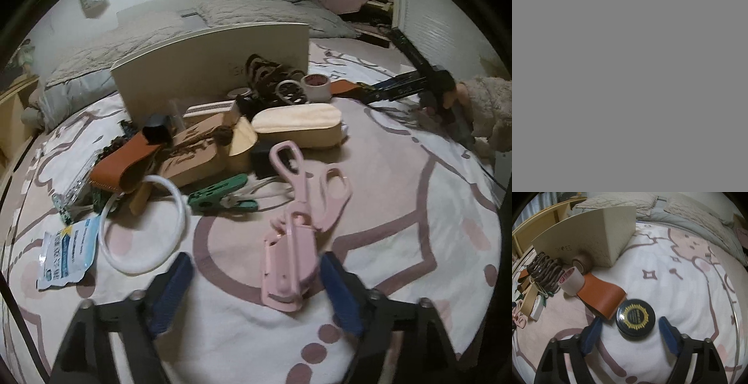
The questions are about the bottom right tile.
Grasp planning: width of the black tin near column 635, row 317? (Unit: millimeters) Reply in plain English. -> The true width of the black tin near column 635, row 317 is 46mm.
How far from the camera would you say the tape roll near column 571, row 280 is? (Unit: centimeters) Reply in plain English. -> The z-distance from the camera to the tape roll near column 571, row 280 is 11.3cm.
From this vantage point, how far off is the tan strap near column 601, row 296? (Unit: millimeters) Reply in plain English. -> The tan strap near column 601, row 296 has a depth from the camera of 112mm.
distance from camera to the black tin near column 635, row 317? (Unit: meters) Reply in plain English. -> The camera is separated from the black tin near column 635, row 317 by 0.102m.
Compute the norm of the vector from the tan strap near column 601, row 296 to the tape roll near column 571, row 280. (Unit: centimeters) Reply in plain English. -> The actual distance between the tan strap near column 601, row 296 and the tape roll near column 571, row 280 is close to 5.7cm.
